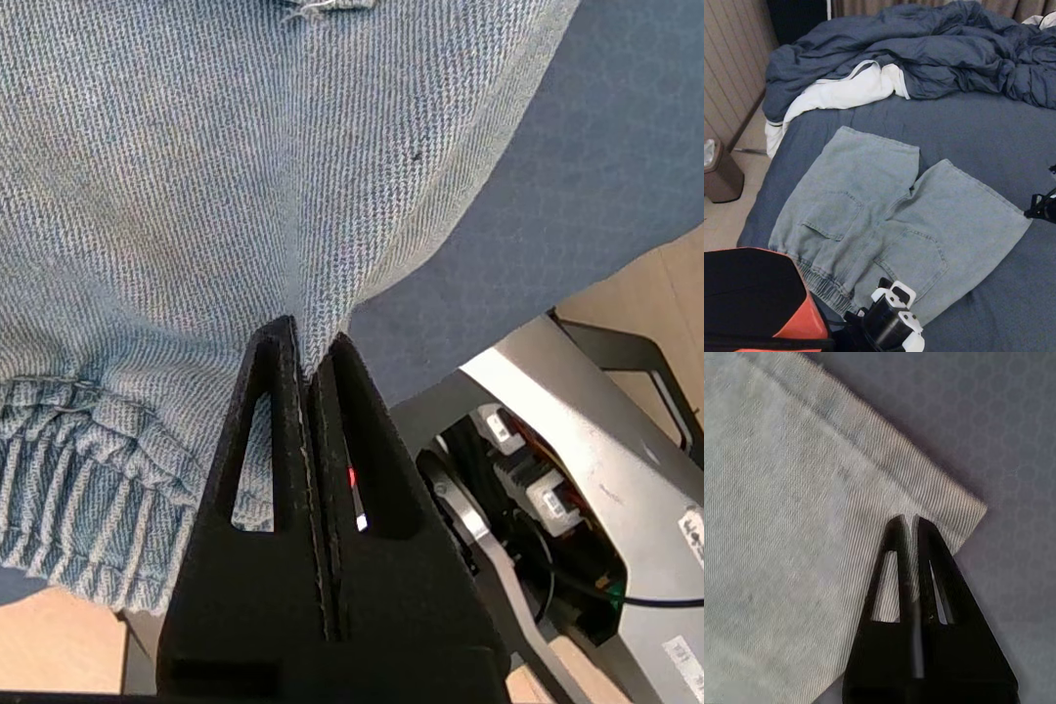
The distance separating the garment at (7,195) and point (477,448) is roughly 59.8 centimetres.
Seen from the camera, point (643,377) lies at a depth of 64.8 centimetres.
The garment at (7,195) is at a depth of 11.5 centimetres.
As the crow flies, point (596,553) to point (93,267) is 66.9 centimetres.
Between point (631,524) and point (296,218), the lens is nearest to point (296,218).
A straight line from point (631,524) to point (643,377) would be 13.8 centimetres long.
